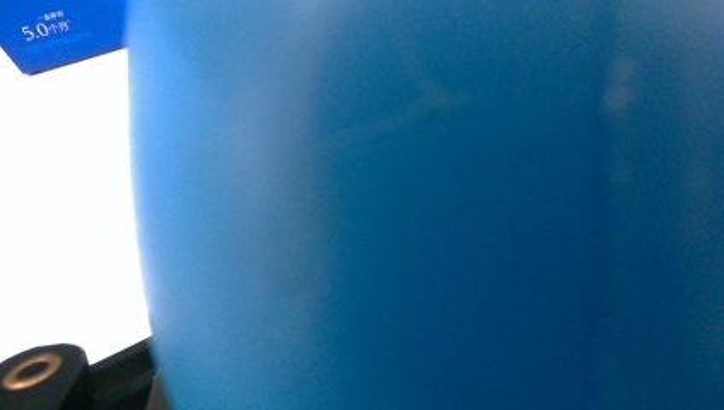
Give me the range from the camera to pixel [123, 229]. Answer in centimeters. 21.0 centimeters or so.
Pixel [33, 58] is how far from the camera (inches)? Close to 12.0 inches.
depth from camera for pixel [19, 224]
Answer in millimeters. Depth: 215 millimeters.
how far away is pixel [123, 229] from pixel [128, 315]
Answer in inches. Around 2.2 inches.
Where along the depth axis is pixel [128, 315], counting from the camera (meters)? I'd say 0.178 meters.
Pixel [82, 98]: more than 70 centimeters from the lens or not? No
